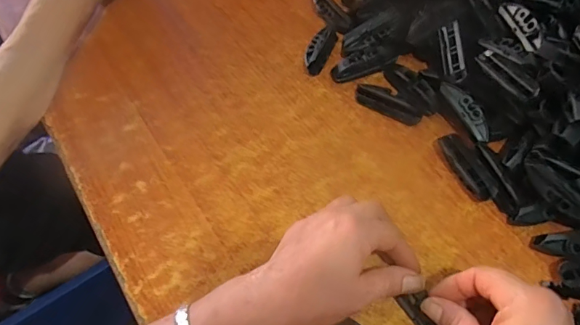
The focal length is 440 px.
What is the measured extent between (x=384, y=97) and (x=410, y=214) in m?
0.13

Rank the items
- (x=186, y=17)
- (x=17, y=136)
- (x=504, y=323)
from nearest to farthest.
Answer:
1. (x=504, y=323)
2. (x=17, y=136)
3. (x=186, y=17)

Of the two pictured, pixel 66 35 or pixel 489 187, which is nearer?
pixel 489 187

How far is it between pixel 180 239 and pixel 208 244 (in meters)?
0.03

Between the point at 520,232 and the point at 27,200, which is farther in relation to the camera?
the point at 27,200

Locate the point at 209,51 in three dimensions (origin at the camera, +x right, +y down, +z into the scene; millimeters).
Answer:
(-95, -132, 518)

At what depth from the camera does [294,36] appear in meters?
0.52

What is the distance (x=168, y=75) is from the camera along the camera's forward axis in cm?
49.9

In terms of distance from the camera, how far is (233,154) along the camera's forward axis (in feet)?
1.44

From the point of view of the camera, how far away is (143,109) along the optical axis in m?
0.47

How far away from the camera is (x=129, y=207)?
1.346 feet

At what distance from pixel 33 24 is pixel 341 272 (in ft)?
1.36

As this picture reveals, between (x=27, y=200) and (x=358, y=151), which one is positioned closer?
(x=358, y=151)

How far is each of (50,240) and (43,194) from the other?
0.08 metres

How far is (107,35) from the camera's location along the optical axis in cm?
54.7

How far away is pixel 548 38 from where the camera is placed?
38.0 cm

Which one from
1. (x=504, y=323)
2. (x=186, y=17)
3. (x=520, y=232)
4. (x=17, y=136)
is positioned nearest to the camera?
(x=504, y=323)

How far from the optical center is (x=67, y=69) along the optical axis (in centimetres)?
50.2

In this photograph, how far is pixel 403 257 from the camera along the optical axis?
356 mm

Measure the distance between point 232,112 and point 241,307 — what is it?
242mm

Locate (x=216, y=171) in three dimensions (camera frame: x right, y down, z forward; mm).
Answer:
(-72, 9, 430)

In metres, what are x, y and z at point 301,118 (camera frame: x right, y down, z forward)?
(0.012, -0.046, 0.461)

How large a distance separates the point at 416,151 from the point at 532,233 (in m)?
0.12
